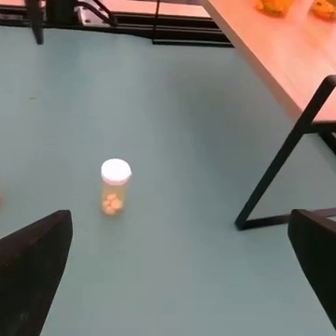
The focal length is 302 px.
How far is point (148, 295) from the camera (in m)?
0.258
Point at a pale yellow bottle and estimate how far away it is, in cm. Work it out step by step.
Pixel: (114, 185)
Endpoints: (103, 186), (126, 186)
Size in the image = 126 - 103 = 23 px
Physical size ≈ 2.2 cm
Depth = focal length × physical size / size in the image = 302 × 2.2 / 23 = 28.9 cm
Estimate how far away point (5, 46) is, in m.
0.469
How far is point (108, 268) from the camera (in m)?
0.269
